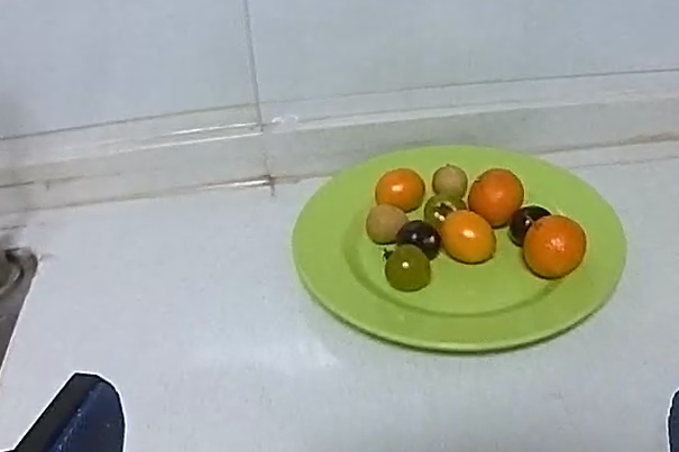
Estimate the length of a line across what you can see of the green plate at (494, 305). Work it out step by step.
Physical span ≈ 21.8 cm
Opposite edges: (293, 248), (625, 248)
Span in the image = 625 - 293 = 332 px
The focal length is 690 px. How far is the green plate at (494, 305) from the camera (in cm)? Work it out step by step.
Distance from the camera = focal length · physical span / span in the image = 690 · 21.8 / 332 = 45.3 cm
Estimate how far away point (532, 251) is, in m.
0.42
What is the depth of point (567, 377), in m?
0.37
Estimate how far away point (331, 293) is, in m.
0.41
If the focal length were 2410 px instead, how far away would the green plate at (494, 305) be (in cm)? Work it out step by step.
Distance from the camera = focal length · physical span / span in the image = 2410 · 21.8 / 332 = 158.2 cm
